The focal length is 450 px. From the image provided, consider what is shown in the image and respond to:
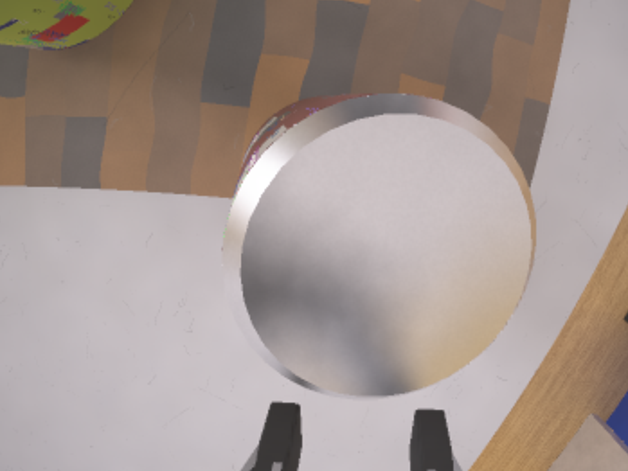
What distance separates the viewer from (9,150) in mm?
173

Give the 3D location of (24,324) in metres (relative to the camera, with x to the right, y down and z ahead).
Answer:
(-0.154, 0.040, 0.199)

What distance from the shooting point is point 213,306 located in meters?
0.210

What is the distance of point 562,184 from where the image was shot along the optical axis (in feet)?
0.695

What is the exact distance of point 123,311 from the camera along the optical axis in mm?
204

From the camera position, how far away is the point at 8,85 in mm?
165

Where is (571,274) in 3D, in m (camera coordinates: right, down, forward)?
(0.149, 0.019, 0.230)

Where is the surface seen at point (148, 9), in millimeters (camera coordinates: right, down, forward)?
(-71, -97, 166)

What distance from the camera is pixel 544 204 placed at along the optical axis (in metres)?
0.214

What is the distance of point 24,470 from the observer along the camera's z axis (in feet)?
0.740

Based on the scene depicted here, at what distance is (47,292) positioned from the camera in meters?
0.196

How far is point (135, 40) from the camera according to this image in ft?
0.555
